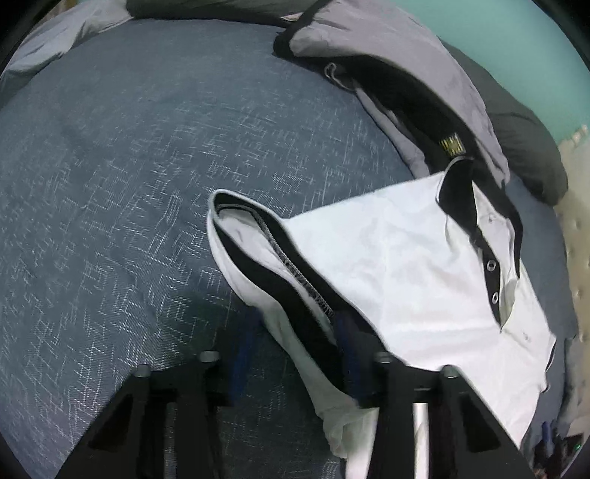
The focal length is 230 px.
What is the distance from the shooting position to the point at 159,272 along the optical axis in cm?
12.2

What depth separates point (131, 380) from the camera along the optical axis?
5.7cm

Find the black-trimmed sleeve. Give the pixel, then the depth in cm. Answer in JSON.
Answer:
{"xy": [279, 266], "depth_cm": 14.0}

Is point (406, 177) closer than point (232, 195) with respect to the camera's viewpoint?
No

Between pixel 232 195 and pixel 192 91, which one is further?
pixel 192 91

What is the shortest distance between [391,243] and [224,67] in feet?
1.042

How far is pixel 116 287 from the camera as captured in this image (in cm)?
10.9

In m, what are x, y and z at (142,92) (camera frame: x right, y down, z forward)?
(-0.182, -0.181, 0.189)

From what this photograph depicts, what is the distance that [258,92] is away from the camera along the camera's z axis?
9.26 inches

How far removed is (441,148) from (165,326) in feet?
1.162

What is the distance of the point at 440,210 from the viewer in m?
0.213

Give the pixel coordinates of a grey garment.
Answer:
[392, 52]

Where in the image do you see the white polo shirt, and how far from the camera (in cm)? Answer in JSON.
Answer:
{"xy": [399, 266], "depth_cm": 16.1}

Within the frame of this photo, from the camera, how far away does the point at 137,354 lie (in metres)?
0.097

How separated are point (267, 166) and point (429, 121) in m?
0.243

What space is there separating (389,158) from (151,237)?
0.825 feet

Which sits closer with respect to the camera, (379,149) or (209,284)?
(209,284)

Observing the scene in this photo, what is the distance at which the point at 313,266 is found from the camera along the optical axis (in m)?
0.144

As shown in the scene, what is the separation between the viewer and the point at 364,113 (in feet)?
0.909

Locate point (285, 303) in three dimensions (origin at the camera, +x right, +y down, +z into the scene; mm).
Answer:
(-5, 36, 127)

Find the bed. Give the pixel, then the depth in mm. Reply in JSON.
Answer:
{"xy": [126, 183], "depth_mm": 140}
